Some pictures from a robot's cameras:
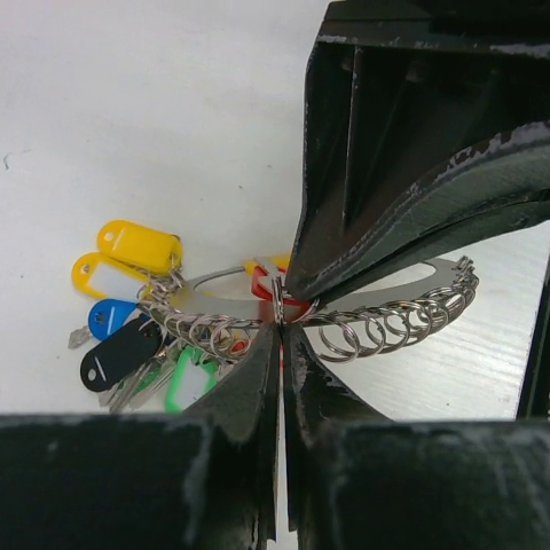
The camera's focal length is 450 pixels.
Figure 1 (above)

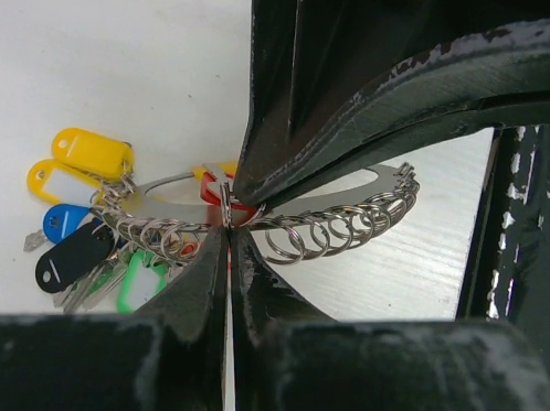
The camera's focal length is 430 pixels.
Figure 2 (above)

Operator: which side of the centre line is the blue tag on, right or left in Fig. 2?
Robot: left
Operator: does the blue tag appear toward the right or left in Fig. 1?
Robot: left
